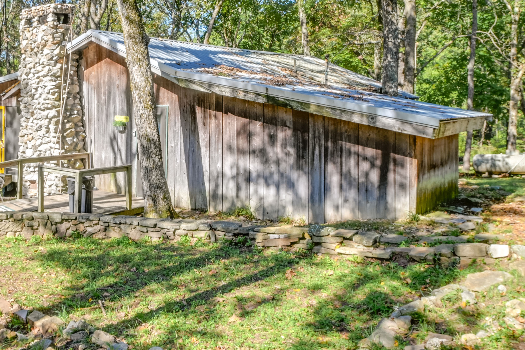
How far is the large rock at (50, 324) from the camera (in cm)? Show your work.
Edges: (34, 328), (65, 322)
True size ≈ 34.0 cm
Apparent size = √((65 - 34)² + (328 - 322)²) = 32 px
Focal length ≈ 500 px
Distance from the camera = focal length × true size / apparent size = 500 × 34.0 / 32 = 531.2 cm
